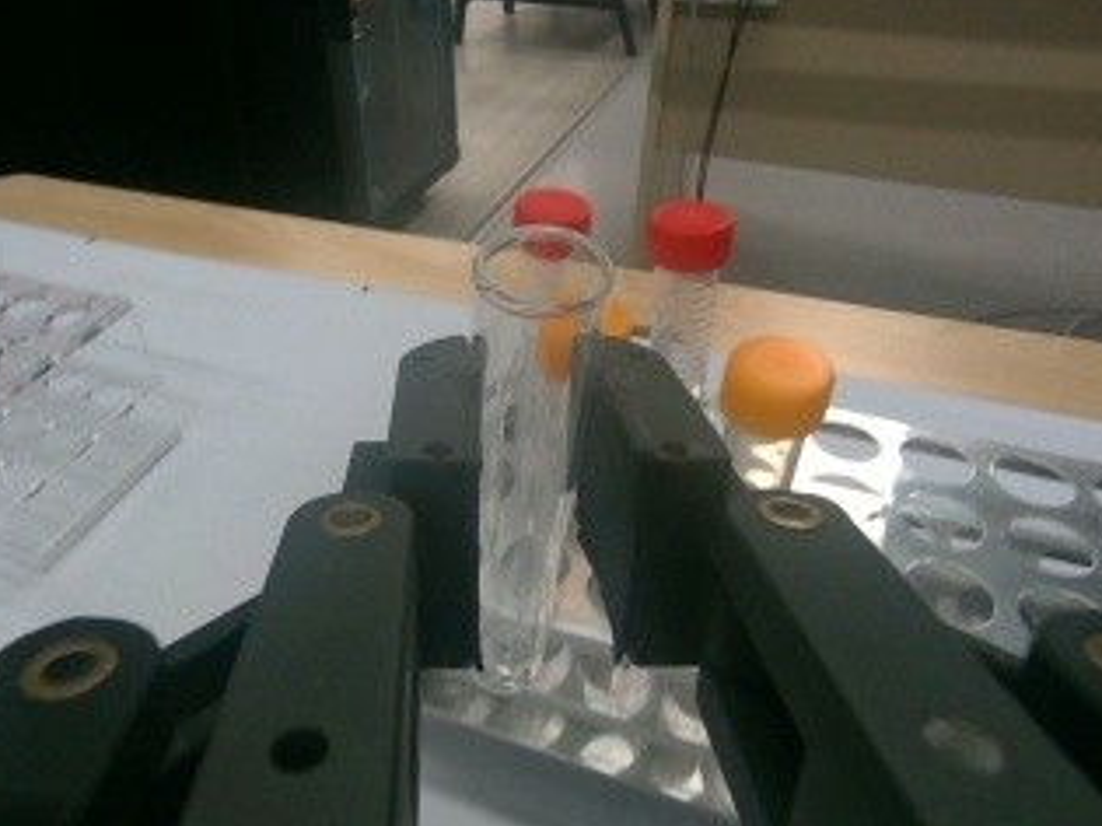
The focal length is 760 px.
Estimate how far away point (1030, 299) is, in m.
1.67
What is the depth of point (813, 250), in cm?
185.9
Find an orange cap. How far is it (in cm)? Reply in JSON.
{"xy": [778, 369], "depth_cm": 15.1}
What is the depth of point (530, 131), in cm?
252.1
